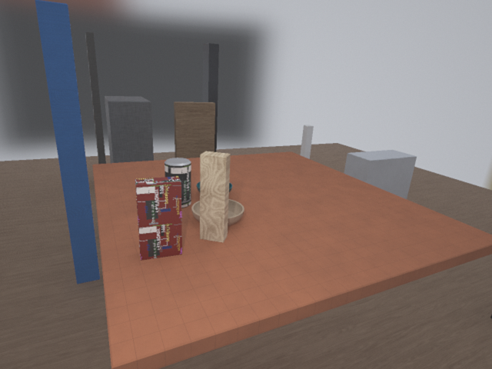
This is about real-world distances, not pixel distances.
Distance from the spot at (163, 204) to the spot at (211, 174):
11 cm
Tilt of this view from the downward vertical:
71°
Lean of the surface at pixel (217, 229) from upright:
0°
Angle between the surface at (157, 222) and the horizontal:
90°
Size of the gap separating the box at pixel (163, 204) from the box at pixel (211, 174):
5 cm
